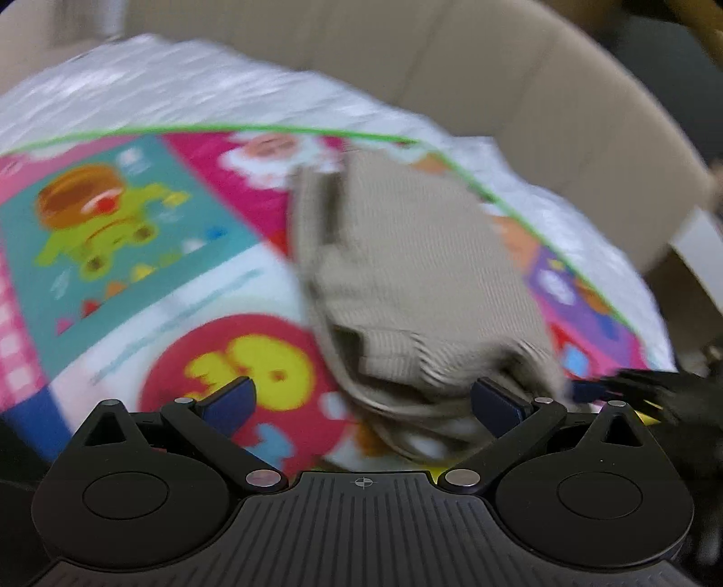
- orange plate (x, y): Not visible
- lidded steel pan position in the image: No lidded steel pan visible
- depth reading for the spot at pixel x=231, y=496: 5.7 centimetres
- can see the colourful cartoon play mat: Yes
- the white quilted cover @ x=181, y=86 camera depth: 36.5 centimetres
